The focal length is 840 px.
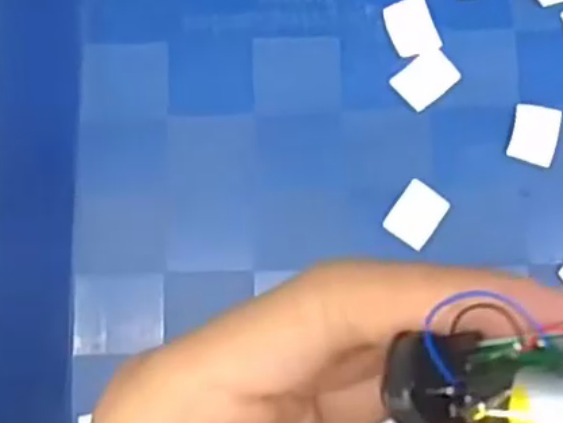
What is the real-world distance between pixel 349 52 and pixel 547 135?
0.244ft

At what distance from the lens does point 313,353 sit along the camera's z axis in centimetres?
15.1

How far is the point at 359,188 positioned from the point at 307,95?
0.038m

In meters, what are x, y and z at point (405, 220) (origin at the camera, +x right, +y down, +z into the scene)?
(0.042, 0.003, 0.282)

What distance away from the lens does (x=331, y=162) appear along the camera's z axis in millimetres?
288

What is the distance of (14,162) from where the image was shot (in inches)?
11.05

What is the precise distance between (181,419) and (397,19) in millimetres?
184

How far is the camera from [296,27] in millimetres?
297

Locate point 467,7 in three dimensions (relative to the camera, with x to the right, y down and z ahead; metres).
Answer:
(0.066, -0.072, 0.290)

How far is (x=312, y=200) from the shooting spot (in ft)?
0.940

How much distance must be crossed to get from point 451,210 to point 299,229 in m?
0.052

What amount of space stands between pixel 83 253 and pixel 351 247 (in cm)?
9.2

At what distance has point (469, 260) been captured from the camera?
28.0 centimetres

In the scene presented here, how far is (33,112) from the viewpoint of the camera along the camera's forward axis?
28.6cm

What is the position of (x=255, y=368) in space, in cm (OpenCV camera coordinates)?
(-0.4, 2.8, 15.3)

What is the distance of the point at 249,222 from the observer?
0.288 m

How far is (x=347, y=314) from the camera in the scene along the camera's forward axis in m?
0.149
